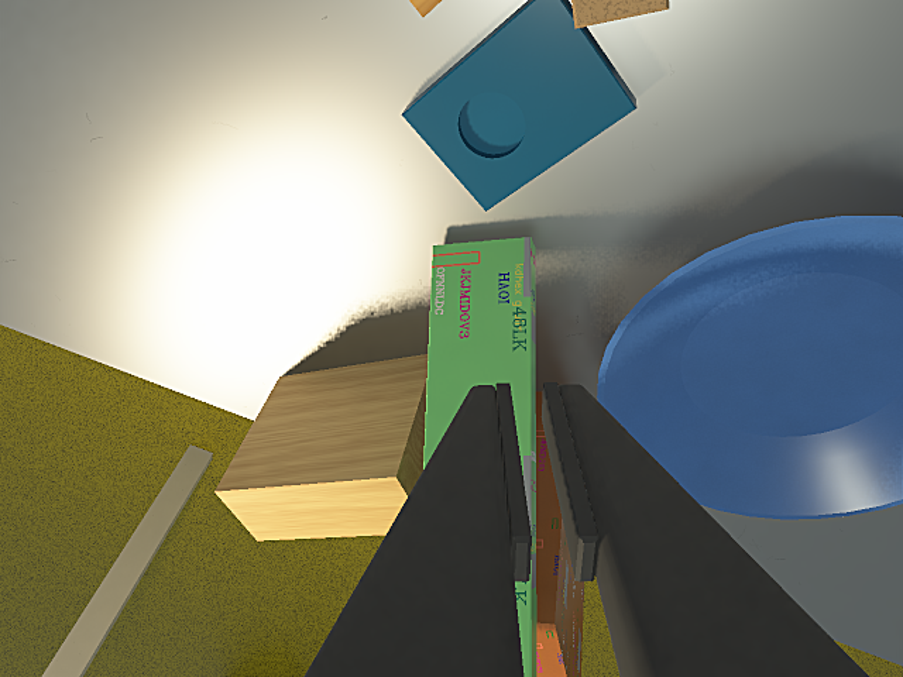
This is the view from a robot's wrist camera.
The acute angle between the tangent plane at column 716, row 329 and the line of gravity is 90 deg.
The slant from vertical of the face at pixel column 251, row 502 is 90 deg.
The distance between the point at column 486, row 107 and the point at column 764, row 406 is 7 in.
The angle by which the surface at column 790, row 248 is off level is 35 deg.
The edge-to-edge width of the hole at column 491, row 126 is 1 in.
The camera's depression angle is 48 deg.
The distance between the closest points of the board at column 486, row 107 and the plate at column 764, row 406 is 2 in.
